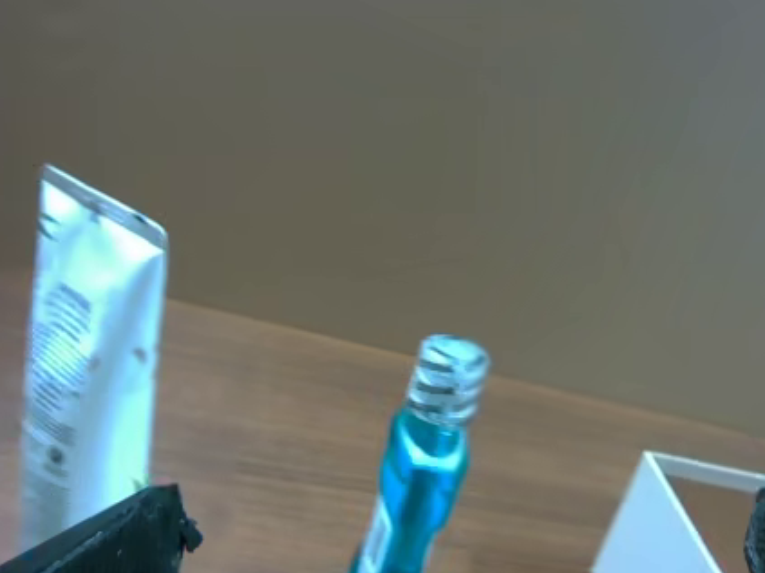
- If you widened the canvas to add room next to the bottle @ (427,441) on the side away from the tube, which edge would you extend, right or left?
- Right
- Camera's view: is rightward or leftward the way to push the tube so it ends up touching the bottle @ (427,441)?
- Rightward
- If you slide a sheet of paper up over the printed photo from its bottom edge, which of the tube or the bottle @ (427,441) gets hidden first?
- The bottle
